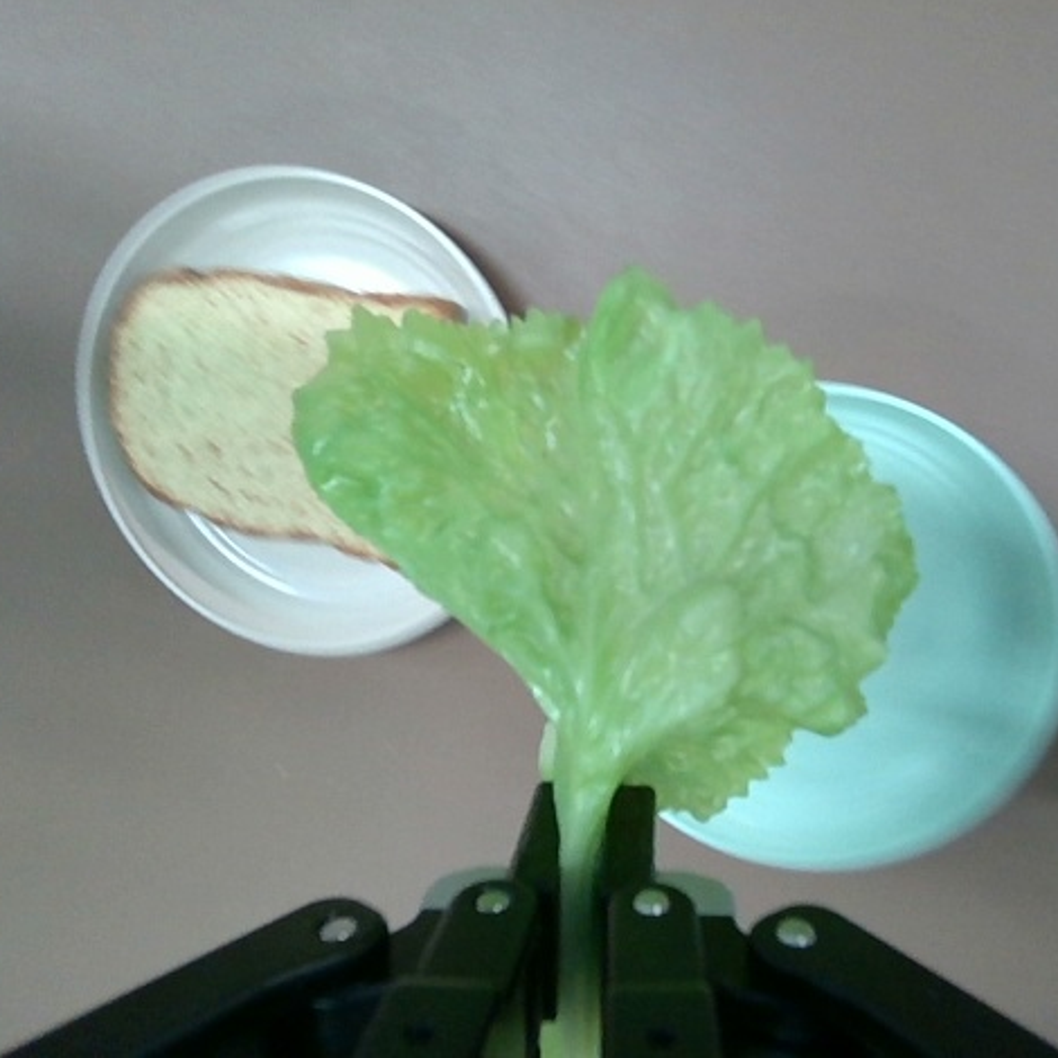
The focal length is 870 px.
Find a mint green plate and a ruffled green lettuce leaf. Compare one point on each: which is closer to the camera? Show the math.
Mint green plate: pixel (969, 656), depth: about 35.4 cm
Ruffled green lettuce leaf: pixel (629, 541), depth: about 14.6 cm
Compare the depths: 14.6 < 35.4
Closer: ruffled green lettuce leaf
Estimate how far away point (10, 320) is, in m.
0.396
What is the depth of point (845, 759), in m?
0.371
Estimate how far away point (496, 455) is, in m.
0.146
